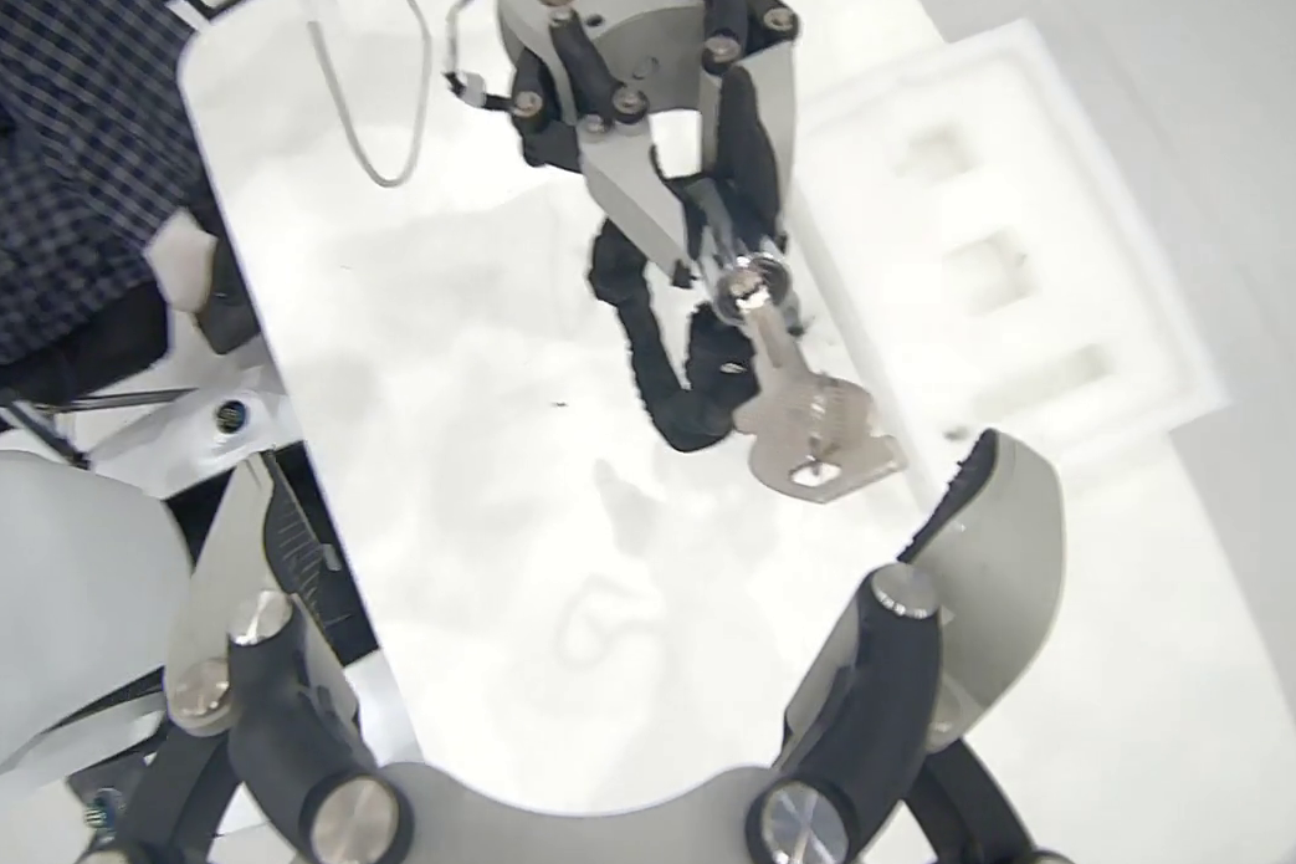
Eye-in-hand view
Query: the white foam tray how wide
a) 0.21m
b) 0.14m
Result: a) 0.21m
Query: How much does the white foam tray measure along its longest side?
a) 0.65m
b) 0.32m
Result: b) 0.32m
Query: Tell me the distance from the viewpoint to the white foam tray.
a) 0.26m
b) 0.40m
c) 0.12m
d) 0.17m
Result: b) 0.40m
